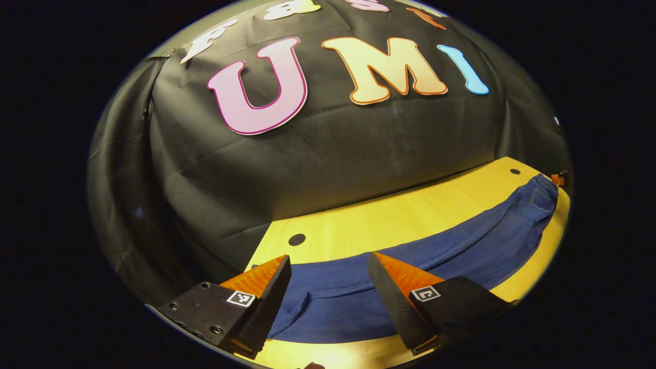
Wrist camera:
Report the depth value at the spot at [212, 247].
Answer: 57.1 cm
depth of the spot at [335, 146]
Answer: 40.2 cm
camera to the spot at [328, 69] distance pls
Answer: 30.5 cm
Where along the depth axis is the spot at [443, 88], counting from the camera?
Answer: 30.8 cm
Of the spot at [213, 141] and the spot at [195, 199], which is a longer way from the camera?
Answer: the spot at [195, 199]
Compute the depth of the spot at [280, 155] in camera coordinates.
Answer: 41.6 cm
